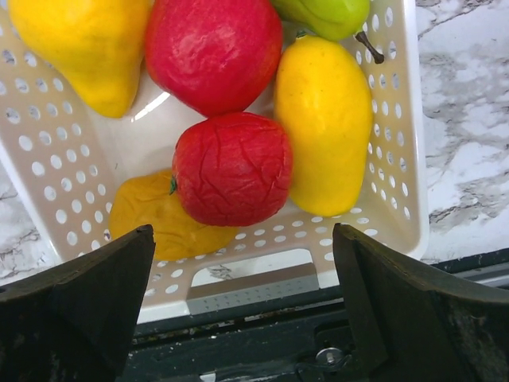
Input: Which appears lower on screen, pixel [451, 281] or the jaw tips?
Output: pixel [451, 281]
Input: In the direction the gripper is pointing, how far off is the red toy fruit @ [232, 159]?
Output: 28 mm
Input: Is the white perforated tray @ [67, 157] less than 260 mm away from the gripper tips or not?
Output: yes
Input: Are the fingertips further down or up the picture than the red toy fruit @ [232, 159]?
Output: down
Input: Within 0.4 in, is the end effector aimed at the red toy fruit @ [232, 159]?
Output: no
